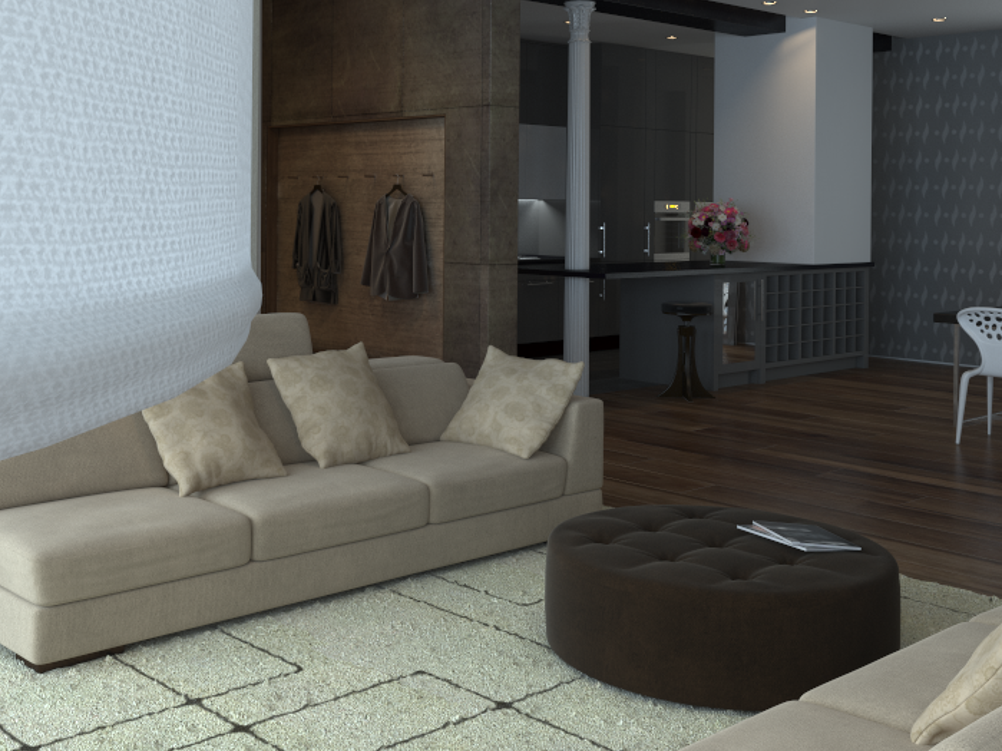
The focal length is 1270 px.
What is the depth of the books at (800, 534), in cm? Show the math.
Edges: (740, 529), (859, 546)
Real size ≈ 37.5 cm
Size in the image = √((859 − 740)² + (546 − 529)²) = 120 px
Distance from the camera = focal length × real size / size in the image = 1270 × 37.5 / 120 = 396.9 cm
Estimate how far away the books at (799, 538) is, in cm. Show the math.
Edges: (738, 528), (859, 546)
Real size ≈ 38.3 cm
Size in the image = √((859 − 738)² + (546 − 528)²) = 122 px
Distance from the camera = focal length × real size / size in the image = 1270 × 38.3 / 122 = 398.7 cm
